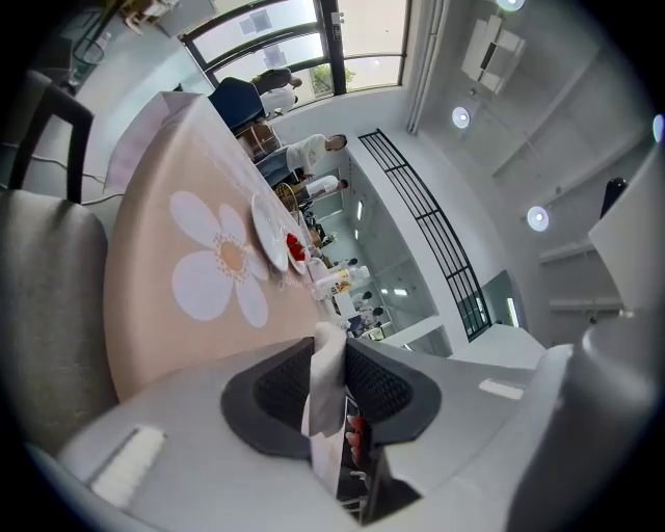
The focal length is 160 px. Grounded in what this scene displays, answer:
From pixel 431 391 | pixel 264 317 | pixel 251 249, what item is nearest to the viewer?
pixel 431 391

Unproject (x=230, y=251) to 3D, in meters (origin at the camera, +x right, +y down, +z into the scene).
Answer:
(-0.124, -0.014, 0.171)

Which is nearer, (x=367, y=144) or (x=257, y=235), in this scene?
(x=257, y=235)

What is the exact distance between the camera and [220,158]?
0.205 metres

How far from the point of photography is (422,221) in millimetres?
3306

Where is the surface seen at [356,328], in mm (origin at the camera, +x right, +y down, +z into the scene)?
(423, 1139, 2575)

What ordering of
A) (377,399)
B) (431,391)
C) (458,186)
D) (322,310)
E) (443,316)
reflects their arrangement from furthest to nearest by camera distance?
(458,186) > (443,316) > (322,310) > (377,399) > (431,391)

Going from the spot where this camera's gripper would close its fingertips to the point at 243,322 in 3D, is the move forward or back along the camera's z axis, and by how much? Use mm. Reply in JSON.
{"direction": "forward", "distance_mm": 37}

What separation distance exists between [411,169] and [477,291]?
3426 mm

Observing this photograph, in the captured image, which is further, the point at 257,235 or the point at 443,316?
the point at 443,316

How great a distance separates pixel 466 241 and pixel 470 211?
86.0 centimetres

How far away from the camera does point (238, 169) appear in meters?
0.266

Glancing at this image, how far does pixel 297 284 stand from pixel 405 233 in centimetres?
339.5

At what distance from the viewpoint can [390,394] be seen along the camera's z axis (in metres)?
0.062

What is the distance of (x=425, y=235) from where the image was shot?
3221 millimetres

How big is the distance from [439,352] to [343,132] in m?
6.206

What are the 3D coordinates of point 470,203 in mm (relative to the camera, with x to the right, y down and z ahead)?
(3510, -1533, 3093)

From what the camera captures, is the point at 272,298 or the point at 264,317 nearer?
the point at 264,317

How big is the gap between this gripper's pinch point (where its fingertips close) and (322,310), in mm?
442

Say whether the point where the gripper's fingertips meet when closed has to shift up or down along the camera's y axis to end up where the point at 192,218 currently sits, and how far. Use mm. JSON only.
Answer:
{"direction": "up", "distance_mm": 98}

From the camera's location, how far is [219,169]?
0.642 feet

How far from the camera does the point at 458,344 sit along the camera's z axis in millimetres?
2562

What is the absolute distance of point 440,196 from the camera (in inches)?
128.96

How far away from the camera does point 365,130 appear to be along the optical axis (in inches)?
147.57

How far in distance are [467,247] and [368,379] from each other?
424.2 cm

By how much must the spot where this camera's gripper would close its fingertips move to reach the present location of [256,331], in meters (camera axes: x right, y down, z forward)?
(-0.094, 0.025, 0.049)

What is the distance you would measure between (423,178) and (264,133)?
149.89 inches
